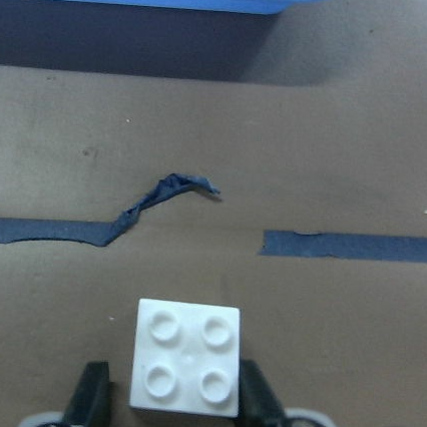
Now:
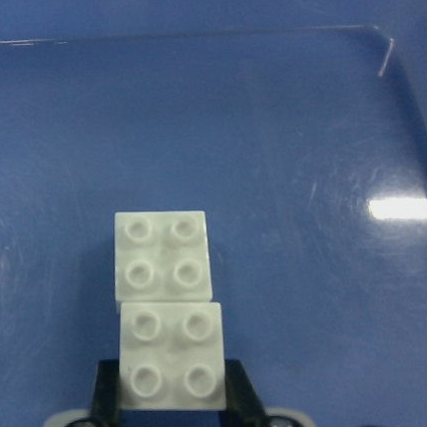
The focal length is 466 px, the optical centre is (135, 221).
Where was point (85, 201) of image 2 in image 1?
out of view
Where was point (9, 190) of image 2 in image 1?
out of view
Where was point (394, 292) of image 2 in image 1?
out of view
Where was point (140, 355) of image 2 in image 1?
moved
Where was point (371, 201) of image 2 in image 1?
out of view
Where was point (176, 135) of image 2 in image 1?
out of view
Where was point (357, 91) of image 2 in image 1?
out of view
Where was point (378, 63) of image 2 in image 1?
out of view
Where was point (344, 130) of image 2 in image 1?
out of view
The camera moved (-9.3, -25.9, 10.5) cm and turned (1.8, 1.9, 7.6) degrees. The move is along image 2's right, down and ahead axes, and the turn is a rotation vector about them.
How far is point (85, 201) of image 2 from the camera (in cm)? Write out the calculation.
In image 1: out of view, so can't triangulate
Depth by eye ≈ 18.9 cm
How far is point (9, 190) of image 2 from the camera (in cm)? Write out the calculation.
In image 1: out of view, so can't triangulate
Depth by eye ≈ 19.1 cm
